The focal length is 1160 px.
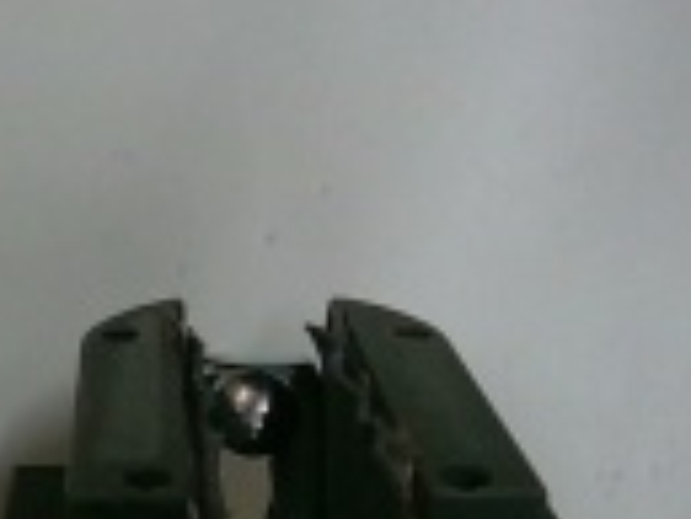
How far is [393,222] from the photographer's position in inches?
5.05

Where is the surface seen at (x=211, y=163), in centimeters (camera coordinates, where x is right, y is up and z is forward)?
(-1.5, 1.1, 12.9)

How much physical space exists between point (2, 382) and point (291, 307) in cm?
3.0

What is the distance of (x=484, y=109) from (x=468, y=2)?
1.7cm

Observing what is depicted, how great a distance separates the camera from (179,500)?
6.9cm

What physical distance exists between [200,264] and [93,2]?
1.53 inches

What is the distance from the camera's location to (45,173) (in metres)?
0.124

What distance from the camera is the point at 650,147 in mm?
139

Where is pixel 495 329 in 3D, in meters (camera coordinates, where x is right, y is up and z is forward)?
(0.015, -0.007, 0.123)

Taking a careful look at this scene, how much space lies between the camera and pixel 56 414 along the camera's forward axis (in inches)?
4.30

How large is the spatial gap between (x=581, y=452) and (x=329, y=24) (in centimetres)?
5.9

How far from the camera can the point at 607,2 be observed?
151 mm

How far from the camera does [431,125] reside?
0.136 m

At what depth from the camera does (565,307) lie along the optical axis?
0.413 feet

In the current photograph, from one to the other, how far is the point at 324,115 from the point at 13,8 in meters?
0.039

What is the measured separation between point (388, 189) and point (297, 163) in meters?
0.010

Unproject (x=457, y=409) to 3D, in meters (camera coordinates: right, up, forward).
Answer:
(0.007, -0.010, 0.080)

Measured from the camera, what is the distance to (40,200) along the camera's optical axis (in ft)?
0.401

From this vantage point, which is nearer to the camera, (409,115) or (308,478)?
(308,478)
